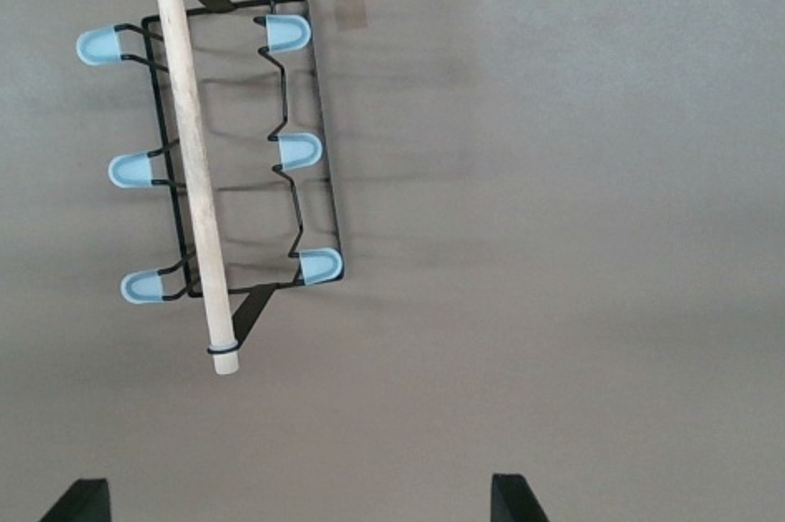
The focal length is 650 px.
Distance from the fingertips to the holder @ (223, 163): 0.39 metres.
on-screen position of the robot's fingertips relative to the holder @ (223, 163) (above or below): Below.
